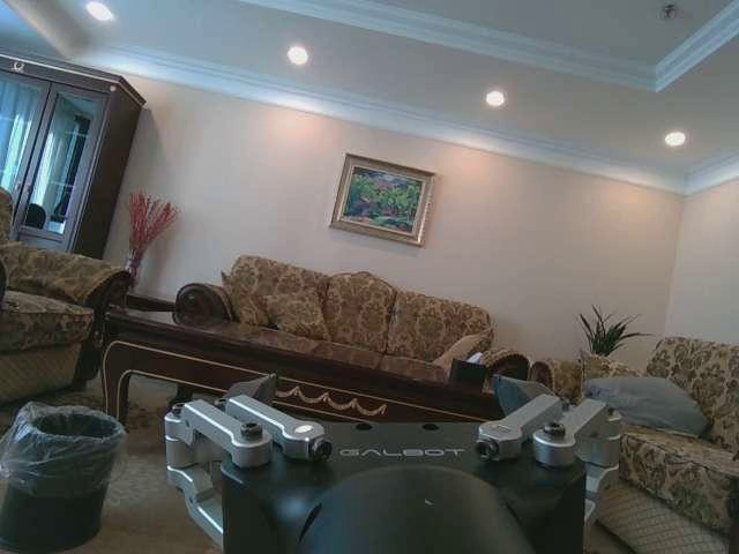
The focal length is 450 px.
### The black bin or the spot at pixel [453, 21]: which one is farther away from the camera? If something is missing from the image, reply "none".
The spot at pixel [453, 21].

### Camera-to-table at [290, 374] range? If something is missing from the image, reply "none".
Roughly 1.60 m.

